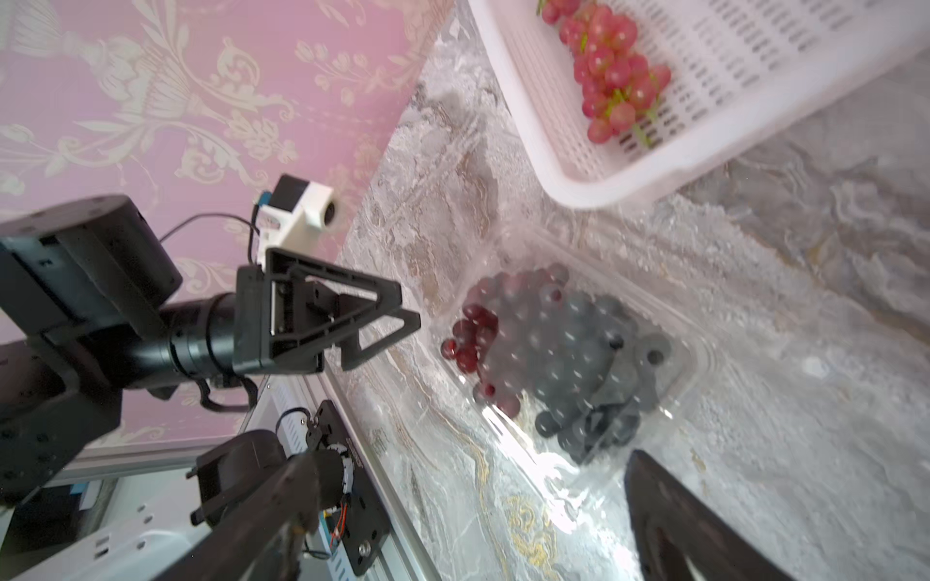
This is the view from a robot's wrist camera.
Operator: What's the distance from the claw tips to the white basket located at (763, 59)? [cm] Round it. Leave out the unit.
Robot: 31
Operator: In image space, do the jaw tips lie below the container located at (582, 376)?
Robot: yes
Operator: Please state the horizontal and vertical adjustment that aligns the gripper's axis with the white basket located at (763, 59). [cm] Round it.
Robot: 20 to the right; 12 up
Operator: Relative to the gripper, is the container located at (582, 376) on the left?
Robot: no
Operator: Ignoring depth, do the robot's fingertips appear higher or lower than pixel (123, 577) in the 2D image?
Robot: higher
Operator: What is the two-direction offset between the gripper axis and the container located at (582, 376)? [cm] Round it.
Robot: 7 to the right; 5 down
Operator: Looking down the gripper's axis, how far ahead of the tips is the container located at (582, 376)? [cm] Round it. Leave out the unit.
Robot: 9
